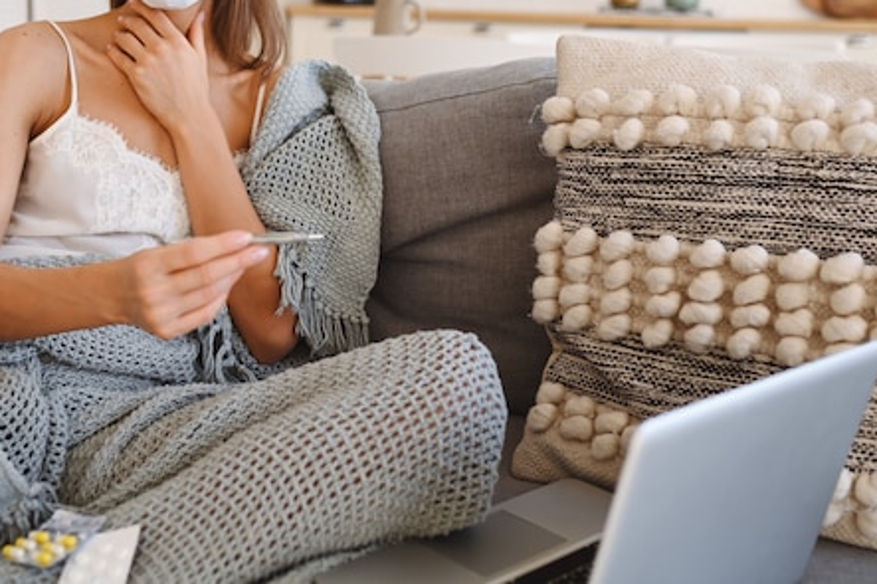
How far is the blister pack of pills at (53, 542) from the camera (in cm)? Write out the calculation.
Endpoints: (1, 552), (104, 519)
Actual span: about 8.1 cm
Apparent span = sqrt((104 - 1)^2 + (552 - 519)^2) = 108 px
Focal length: about 1090 px
Depth = focal length * actual span / apparent span = 1090 * 8.1 / 108 = 81.8 cm
